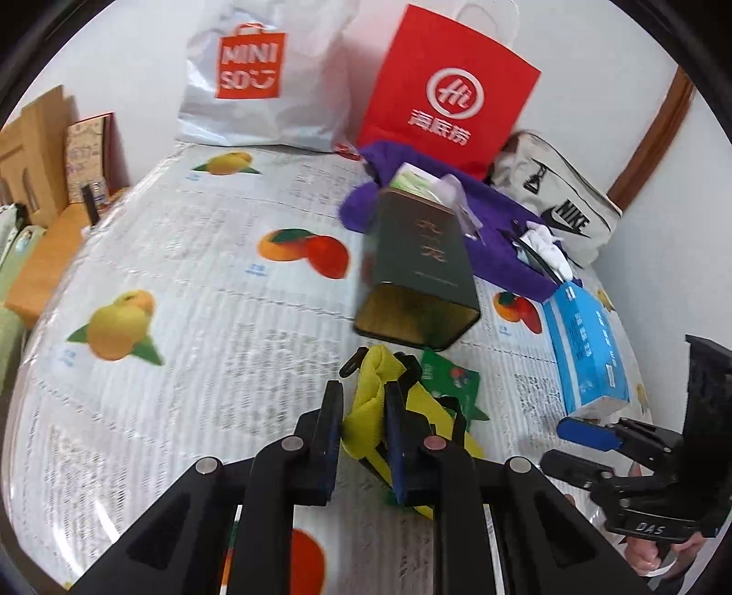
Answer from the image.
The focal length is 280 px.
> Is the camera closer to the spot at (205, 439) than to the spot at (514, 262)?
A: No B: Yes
B
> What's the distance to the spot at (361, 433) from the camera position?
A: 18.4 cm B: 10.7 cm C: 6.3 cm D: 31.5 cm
B
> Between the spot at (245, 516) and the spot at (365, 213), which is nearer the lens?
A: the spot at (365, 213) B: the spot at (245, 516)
B
